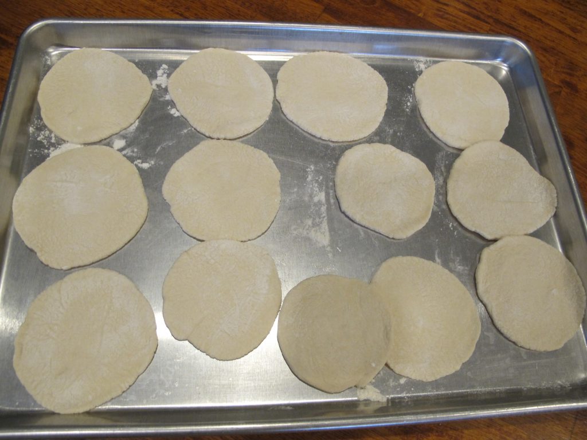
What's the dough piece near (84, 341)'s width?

Approximately 4.3 inches

